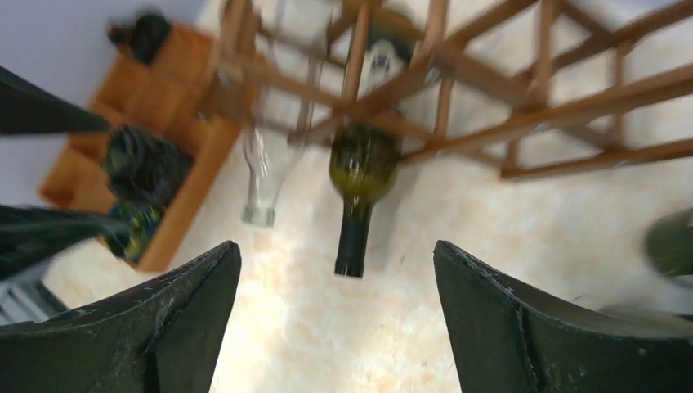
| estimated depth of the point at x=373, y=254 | 0.43 meters |
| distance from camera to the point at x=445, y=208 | 0.42 meters |
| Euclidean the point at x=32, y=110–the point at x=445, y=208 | 0.39 meters |
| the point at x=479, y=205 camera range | 0.41 meters |
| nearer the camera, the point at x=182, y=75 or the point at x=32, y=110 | the point at x=32, y=110 |
